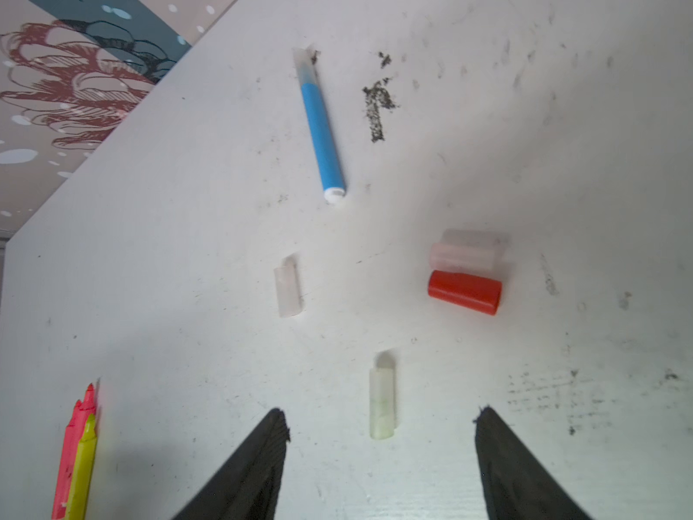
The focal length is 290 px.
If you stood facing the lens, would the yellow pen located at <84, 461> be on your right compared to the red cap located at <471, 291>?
yes

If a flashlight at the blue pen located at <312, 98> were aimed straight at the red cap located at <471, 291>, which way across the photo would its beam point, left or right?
right

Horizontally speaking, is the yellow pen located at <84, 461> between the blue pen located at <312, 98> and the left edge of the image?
yes

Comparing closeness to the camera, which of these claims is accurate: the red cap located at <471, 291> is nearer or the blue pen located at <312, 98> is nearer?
the red cap is nearer

